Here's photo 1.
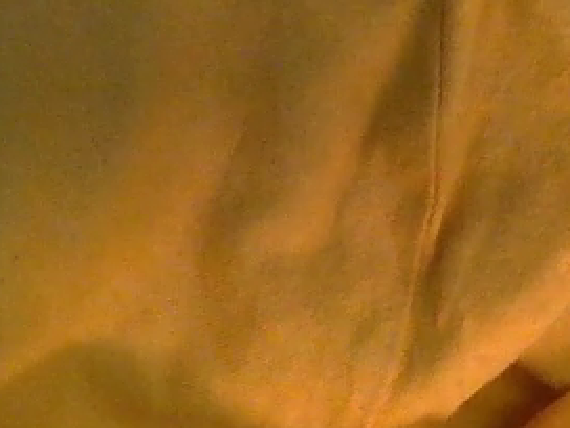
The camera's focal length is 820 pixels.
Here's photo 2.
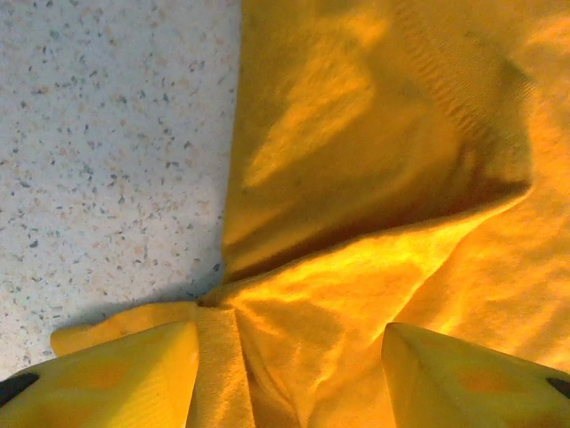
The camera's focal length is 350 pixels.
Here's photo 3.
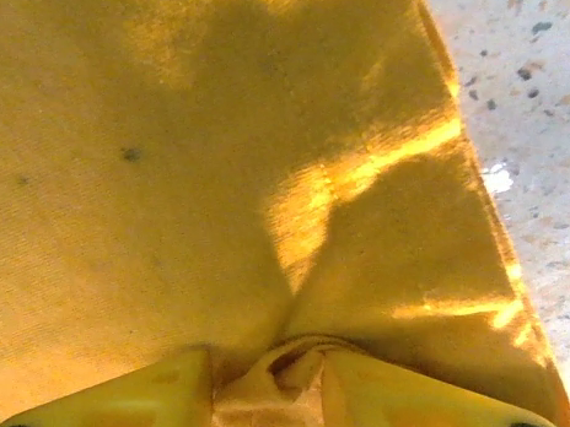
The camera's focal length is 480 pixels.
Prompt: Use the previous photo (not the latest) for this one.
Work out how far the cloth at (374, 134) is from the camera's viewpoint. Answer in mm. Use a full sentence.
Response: From where the picture was taken, the cloth at (374, 134) is about 133 mm away.

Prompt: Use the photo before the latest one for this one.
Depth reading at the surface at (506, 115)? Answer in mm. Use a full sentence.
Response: Looking through the camera, the surface at (506, 115) is about 119 mm away.

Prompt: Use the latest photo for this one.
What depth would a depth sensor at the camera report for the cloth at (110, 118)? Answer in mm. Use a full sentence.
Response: The camera is separated from the cloth at (110, 118) by 76 mm.

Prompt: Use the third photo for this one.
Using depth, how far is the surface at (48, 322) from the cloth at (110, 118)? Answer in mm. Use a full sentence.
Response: The direct distance between the surface at (48, 322) and the cloth at (110, 118) works out to 47 mm.

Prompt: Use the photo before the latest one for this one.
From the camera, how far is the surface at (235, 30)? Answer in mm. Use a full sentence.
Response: The range from the camera to the surface at (235, 30) is 131 mm.

